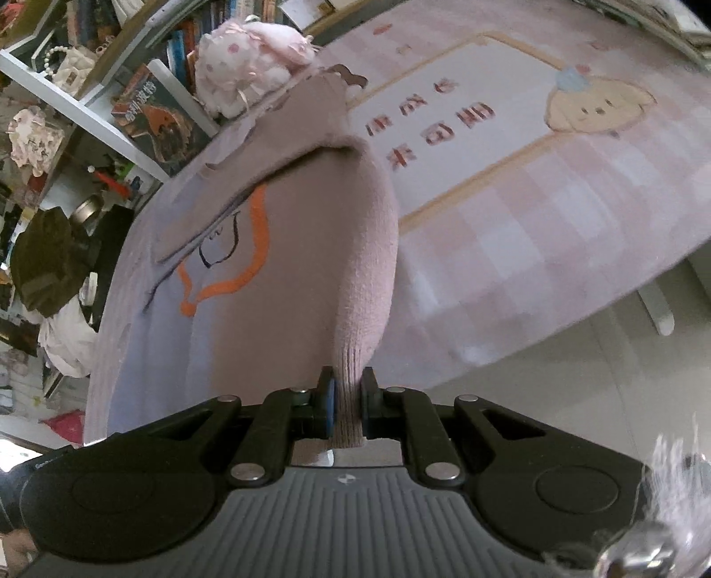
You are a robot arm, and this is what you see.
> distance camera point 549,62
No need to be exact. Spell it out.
Nineteen centimetres.
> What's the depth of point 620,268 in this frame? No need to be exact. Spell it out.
Twelve centimetres.
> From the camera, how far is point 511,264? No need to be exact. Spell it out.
Sixteen centimetres.
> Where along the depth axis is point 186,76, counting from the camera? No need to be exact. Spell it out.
Fifty-four centimetres.
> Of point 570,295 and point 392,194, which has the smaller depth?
Point 570,295.
